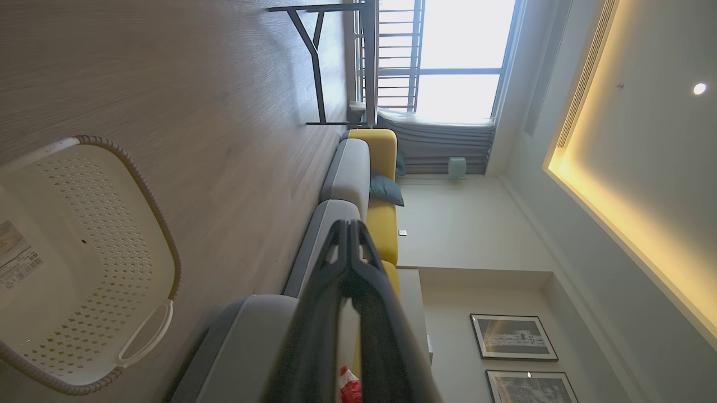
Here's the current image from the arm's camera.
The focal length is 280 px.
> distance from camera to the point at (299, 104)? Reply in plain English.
From the viewpoint of this photo, the point at (299, 104) is 1.6 metres away.
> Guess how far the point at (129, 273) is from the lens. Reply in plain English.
The z-distance from the camera to the point at (129, 273) is 0.5 metres.
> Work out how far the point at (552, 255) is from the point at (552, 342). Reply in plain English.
The straight-line distance between the point at (552, 255) and the point at (552, 342) is 0.8 metres.
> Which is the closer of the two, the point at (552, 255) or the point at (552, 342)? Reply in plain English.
Between the point at (552, 342) and the point at (552, 255), the nearer to the camera turns out to be the point at (552, 342).
